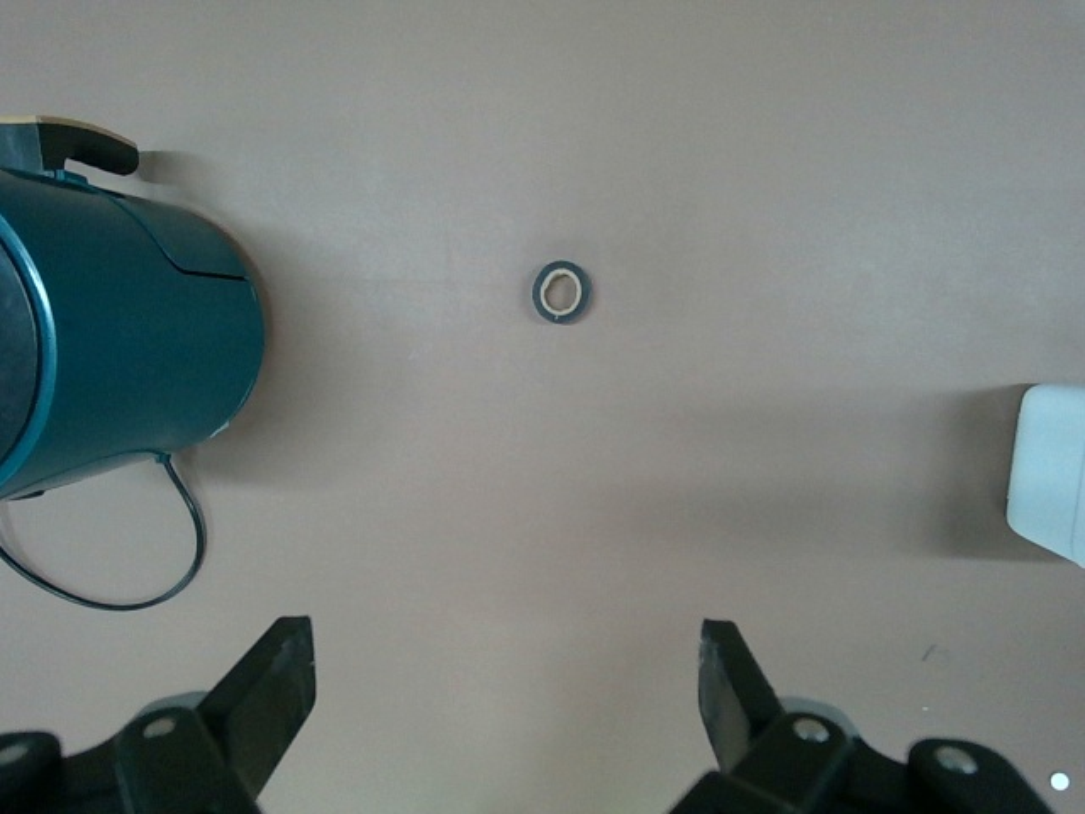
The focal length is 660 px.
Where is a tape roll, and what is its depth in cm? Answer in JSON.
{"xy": [560, 270], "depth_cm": 58.6}
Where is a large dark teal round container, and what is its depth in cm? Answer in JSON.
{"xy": [133, 326], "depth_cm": 42.2}
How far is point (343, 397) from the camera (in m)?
0.61
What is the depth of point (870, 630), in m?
0.63
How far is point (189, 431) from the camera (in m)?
0.53
